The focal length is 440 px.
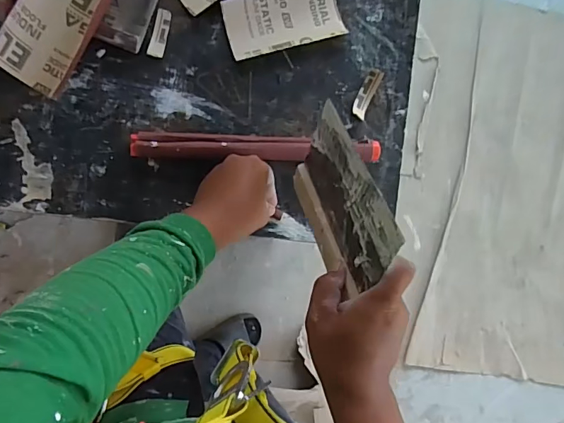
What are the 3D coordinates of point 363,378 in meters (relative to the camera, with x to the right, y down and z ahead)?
(0.068, 0.143, 0.372)

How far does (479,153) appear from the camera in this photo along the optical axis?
1.52m

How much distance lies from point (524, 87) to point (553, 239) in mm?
517

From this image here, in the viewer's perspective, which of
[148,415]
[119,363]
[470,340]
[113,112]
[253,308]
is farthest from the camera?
[470,340]

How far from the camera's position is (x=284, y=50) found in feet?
1.99

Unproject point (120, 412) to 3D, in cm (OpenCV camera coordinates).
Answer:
(-17.4, 21.8, 44.3)

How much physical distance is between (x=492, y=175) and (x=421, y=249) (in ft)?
1.12

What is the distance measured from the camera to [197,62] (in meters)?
0.59

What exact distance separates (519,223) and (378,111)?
1.15m

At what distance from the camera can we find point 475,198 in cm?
152.7

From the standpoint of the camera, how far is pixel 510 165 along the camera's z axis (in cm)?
153.8

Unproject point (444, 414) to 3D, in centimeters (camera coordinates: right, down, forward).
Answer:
(53.4, 67.8, 146.7)

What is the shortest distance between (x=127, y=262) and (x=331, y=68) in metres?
0.41

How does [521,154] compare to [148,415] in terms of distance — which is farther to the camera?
[521,154]

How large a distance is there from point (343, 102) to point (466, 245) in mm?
1060

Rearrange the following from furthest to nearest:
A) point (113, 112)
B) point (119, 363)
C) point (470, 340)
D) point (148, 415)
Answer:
point (470, 340) > point (113, 112) > point (148, 415) > point (119, 363)

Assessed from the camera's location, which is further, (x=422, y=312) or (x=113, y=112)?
(x=422, y=312)

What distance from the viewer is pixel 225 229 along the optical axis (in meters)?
0.48

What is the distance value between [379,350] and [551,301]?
1.46 m

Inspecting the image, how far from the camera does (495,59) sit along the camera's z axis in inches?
61.97

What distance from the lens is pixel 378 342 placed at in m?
0.36

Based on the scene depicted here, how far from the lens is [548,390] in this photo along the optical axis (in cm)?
155.1

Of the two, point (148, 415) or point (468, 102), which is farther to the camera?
point (468, 102)
